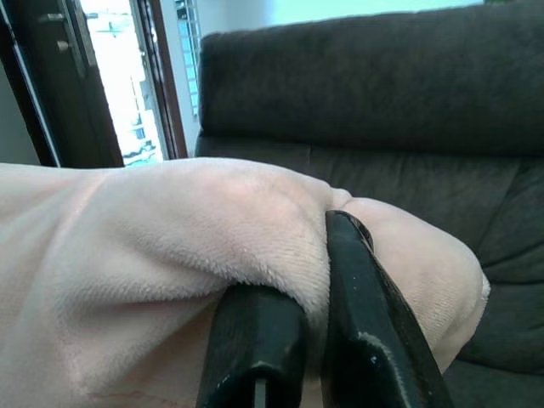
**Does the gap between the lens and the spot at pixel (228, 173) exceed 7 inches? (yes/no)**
No

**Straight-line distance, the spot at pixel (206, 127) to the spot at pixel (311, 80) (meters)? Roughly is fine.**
Approx. 0.25 meters

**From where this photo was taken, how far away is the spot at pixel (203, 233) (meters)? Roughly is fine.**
Approx. 0.06 meters

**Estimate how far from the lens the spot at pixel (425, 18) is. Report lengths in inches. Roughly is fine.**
Approx. 20 inches

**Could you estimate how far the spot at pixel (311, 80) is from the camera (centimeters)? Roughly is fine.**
Approx. 56 centimeters

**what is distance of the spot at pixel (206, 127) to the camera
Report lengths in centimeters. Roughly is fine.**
Approx. 71 centimeters

